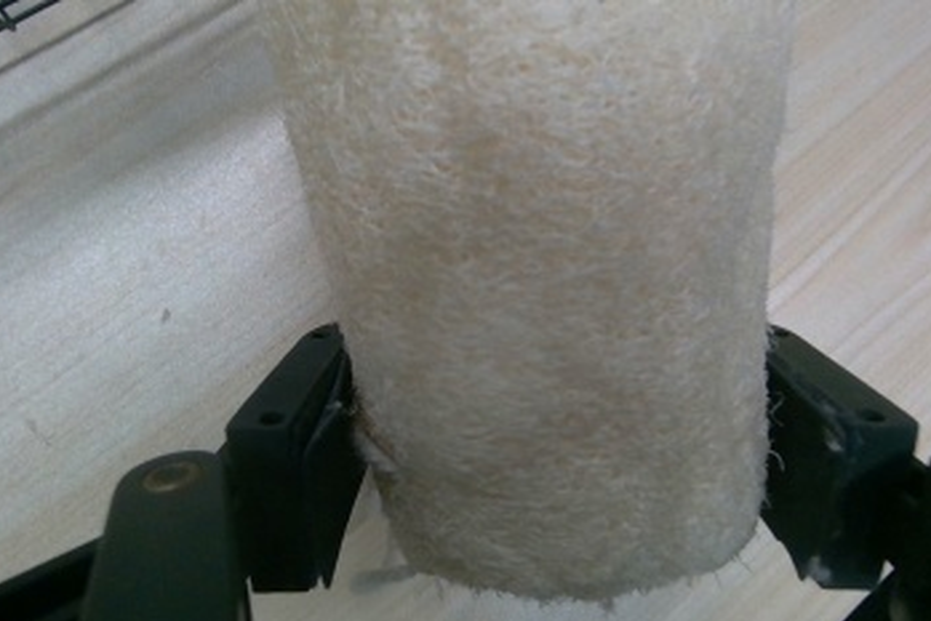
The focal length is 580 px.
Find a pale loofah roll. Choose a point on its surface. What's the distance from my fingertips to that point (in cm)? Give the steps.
Where the fingertips would meet: pixel (537, 358), depth ≈ 11.4 cm
Pale loofah roll: pixel (542, 286), depth ≈ 5.5 cm
Forward = object depth - fingertip depth = 5.5 - 11.4 = -5.9 cm
Right of the fingertips ≈ -0.4 cm
Down from the fingertips ≈ -1.1 cm
Straight-line distance = sqrt(forward^2 + right^2 + down^2) = sqrt((-5.9)^2 + (-0.4)^2 + (-1.1)^2) = 6.0 cm
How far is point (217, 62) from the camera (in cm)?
10.3
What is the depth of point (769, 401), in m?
0.082
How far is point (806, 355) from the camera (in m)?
0.083
